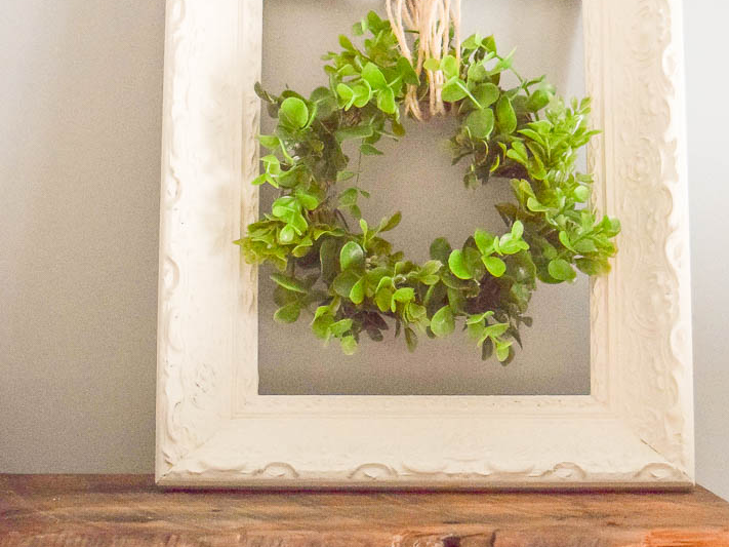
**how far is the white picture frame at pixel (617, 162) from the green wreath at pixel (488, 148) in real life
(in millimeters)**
96 mm

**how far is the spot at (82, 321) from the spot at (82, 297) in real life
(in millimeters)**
18 mm

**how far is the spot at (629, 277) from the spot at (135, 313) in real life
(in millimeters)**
360 mm

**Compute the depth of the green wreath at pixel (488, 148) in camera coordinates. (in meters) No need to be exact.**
0.62 m

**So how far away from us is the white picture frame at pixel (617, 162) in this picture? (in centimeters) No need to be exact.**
64 cm

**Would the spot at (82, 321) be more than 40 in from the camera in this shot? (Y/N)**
N

